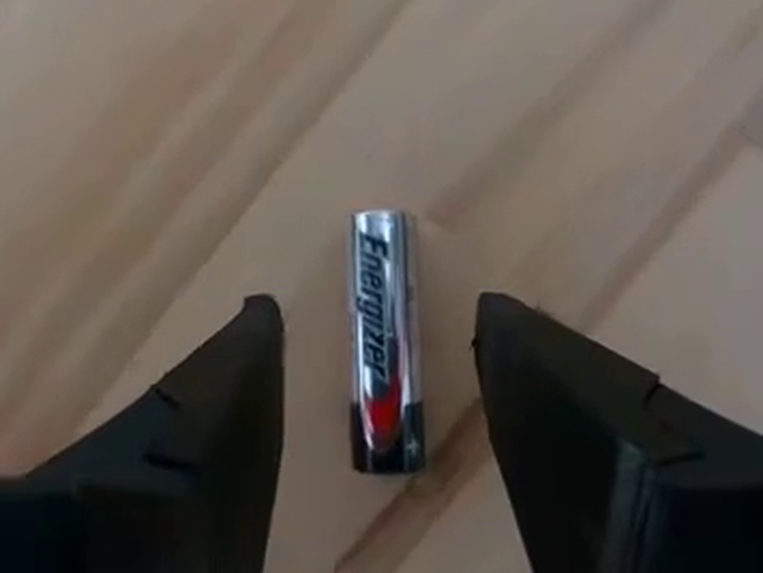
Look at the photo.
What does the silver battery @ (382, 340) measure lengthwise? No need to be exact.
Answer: 0.05 metres
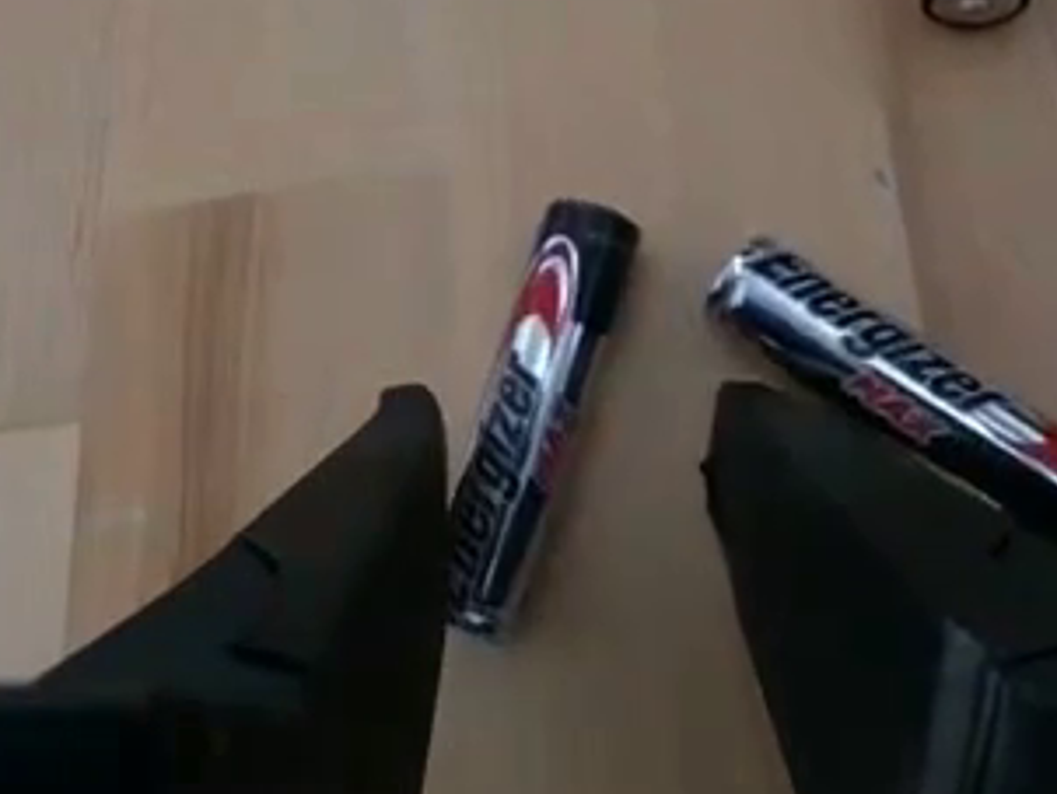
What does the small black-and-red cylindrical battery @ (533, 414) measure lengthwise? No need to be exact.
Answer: 0.04 metres
